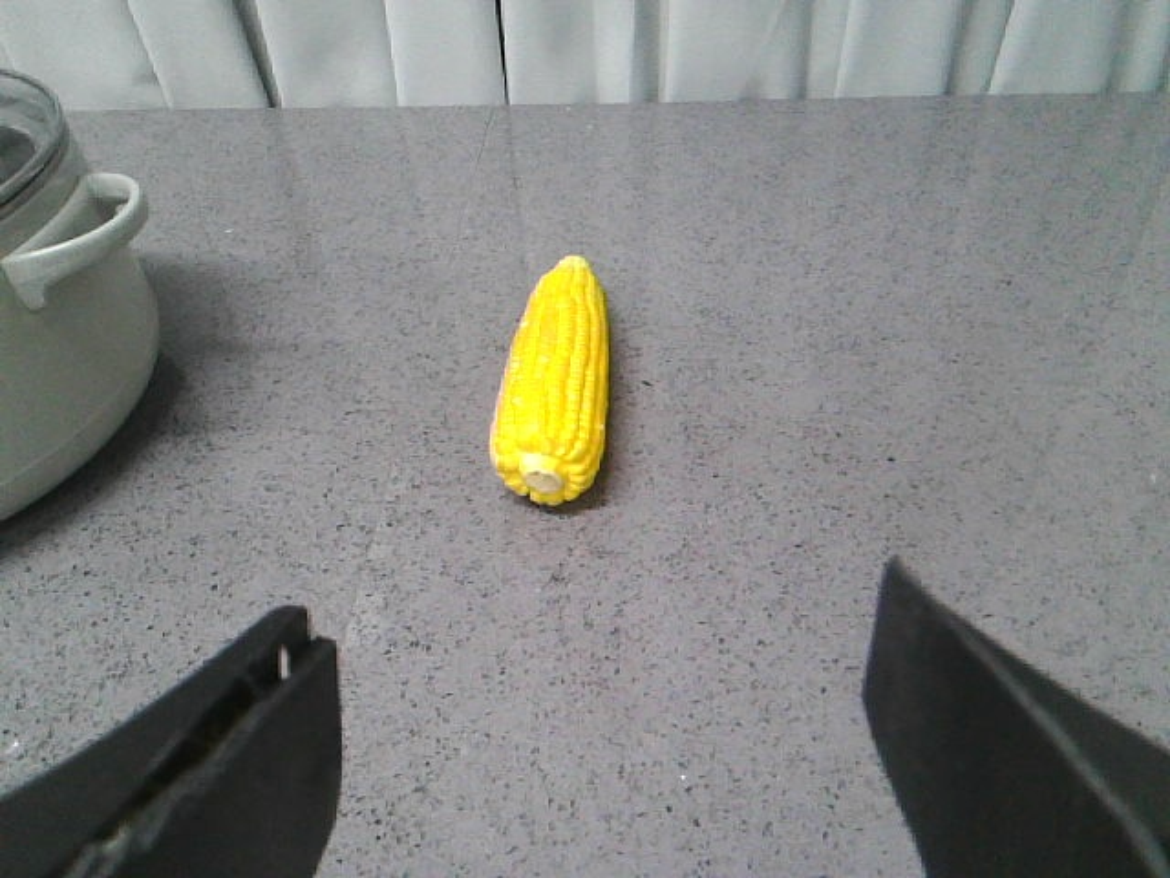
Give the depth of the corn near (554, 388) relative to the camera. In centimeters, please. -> Somewhere near 40.4cm.
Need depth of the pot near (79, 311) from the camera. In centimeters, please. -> The camera is 39.4cm from the pot near (79, 311).
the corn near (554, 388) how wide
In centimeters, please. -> roughly 5.0cm
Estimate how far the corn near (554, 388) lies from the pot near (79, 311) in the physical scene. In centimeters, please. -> Approximately 20.9cm.
